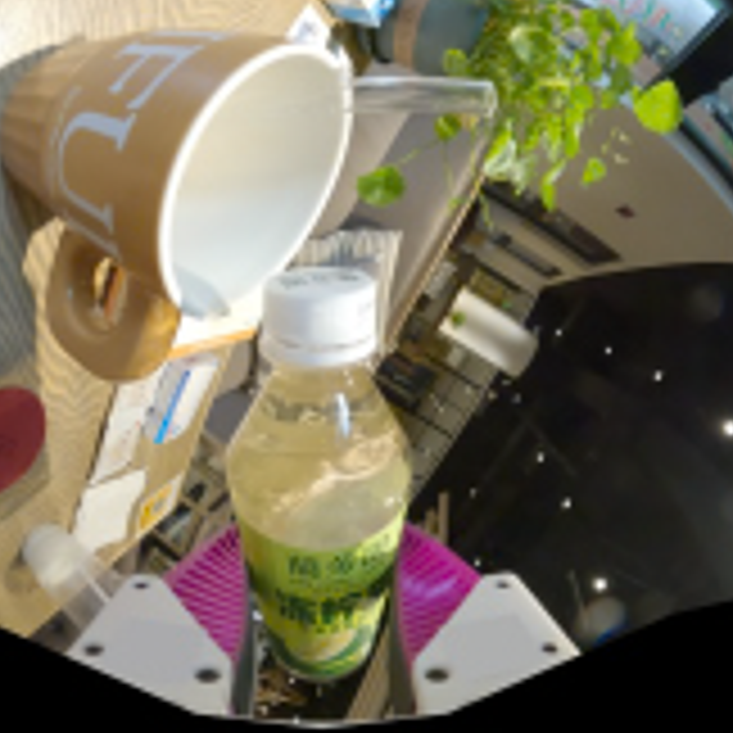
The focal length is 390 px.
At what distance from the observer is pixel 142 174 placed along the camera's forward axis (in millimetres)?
64

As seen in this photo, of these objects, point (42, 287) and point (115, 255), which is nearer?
point (115, 255)

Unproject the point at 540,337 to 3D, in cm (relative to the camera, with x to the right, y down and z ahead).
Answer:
(241.0, -40.2, 506.5)

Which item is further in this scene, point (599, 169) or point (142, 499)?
point (142, 499)

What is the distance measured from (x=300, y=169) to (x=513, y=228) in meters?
4.900

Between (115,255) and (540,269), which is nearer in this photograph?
(115,255)

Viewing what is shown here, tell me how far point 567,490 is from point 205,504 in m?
2.989

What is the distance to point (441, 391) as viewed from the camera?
20.737ft

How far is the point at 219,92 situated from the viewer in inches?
2.34

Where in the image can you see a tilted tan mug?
(187,174)

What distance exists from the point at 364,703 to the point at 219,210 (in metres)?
4.870

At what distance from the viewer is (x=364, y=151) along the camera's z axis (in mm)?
1031

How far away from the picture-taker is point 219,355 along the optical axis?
409 mm

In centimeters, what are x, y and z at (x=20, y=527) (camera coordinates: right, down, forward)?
(-28.3, 13.7, 20.9)

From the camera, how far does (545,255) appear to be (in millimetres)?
4563

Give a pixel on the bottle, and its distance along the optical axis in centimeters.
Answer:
(323, 499), 8.9 centimeters

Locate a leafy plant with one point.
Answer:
[563,70]

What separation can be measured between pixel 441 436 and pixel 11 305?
665.7 centimetres

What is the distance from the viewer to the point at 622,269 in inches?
128.37

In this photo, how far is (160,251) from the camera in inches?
2.88
